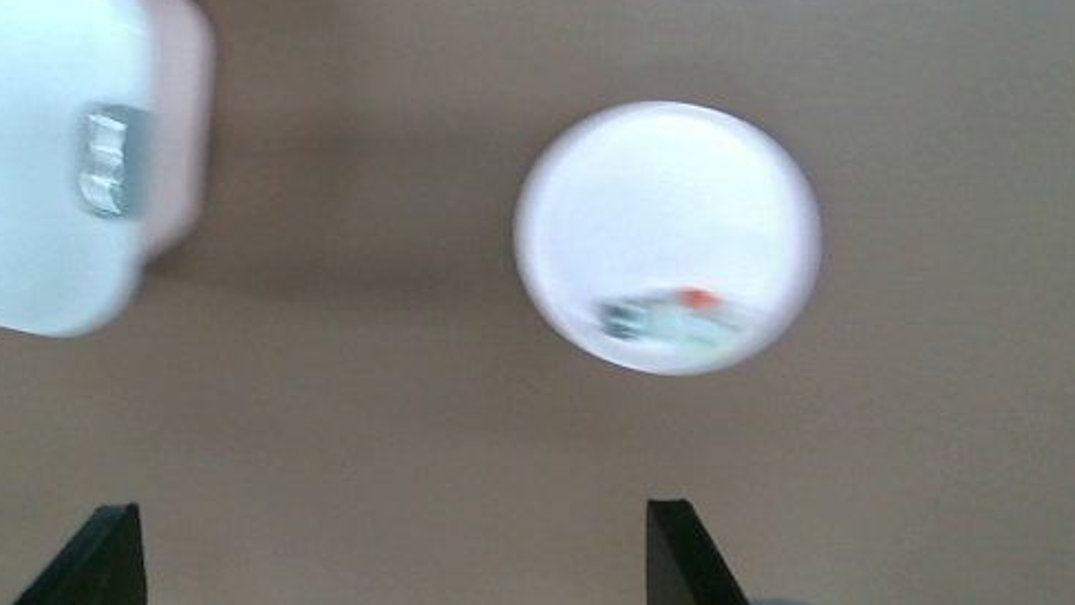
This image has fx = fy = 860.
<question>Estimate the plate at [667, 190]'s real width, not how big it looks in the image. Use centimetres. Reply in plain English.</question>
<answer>The plate at [667, 190] measures 20 cm across.</answer>
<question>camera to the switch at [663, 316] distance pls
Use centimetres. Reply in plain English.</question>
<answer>The camera sees the switch at [663, 316] at a depth of 56 cm.</answer>
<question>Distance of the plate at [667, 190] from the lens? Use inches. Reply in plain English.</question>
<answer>From the viewpoint of this photo, the plate at [667, 190] is 22 in away.</answer>
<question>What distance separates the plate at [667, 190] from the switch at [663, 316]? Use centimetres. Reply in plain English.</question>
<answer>Straight-line distance, the plate at [667, 190] to the switch at [663, 316]: 8 cm.</answer>
